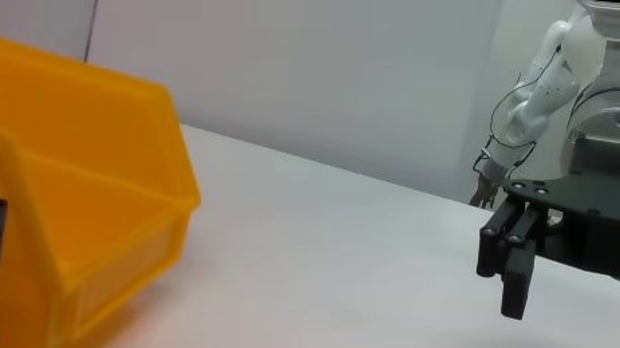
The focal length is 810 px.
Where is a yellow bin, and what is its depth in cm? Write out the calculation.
Position in the image: (81, 222)
Edges: (93, 67), (93, 344)
Span in the image = 344 - 67 = 277 px
Physical span ~ 15.3 cm
Distance = focal length * physical span / span in the image = 810 * 15.3 / 277 = 44.7 cm
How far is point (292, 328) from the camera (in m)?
0.483
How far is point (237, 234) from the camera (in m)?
0.592
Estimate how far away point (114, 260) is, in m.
0.392
